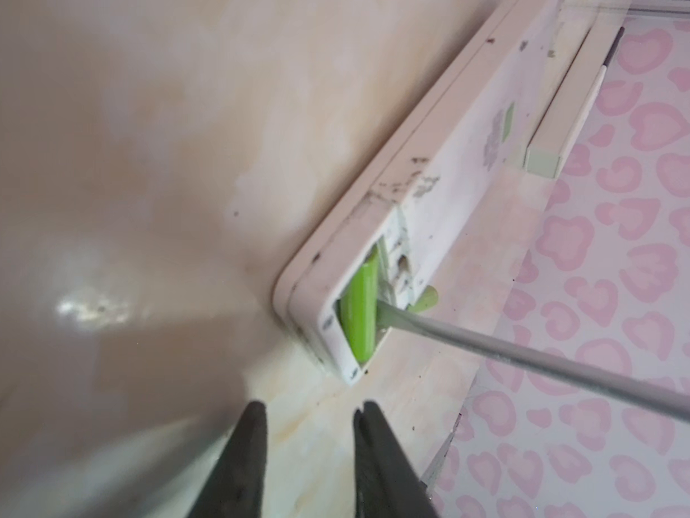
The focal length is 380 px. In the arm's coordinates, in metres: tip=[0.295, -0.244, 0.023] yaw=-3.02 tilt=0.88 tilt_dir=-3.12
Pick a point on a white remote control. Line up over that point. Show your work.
White remote control: at (458, 151)
Going straight down, the gripper lands at: (263, 388)
Error right in the image ≈ 0.064 m
Error up in the image ≈ 0.050 m
Image right, in the arm's axes = (cos(yaw), sin(yaw)) = (cos(-3.02), sin(-3.02)) = (-0.993, -0.121)
Image up, in the arm's axes = (-sin(yaw), cos(yaw)) = (0.121, -0.993)
Move = error right · image right + error up · image up = 0.064 · (-0.993, -0.121) + 0.050 · (0.121, -0.993) = (-0.058, -0.057) m
Goal = tip + move = (0.295, -0.244) + (-0.058, -0.057) = (0.237, -0.301) m
Length of the move = √((-0.058)² + (-0.057)²) = 0.081 m
Lined up to begin with (within 0.02 m)? 0.081 ≥ 0.02, so no
